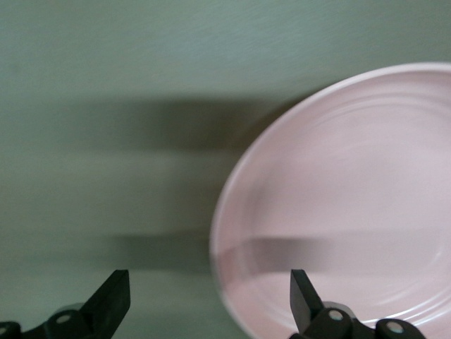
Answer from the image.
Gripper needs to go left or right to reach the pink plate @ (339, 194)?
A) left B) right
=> B
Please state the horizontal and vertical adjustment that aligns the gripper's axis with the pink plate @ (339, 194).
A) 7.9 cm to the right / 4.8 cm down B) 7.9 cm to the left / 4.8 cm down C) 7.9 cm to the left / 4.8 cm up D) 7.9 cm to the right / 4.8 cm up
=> D
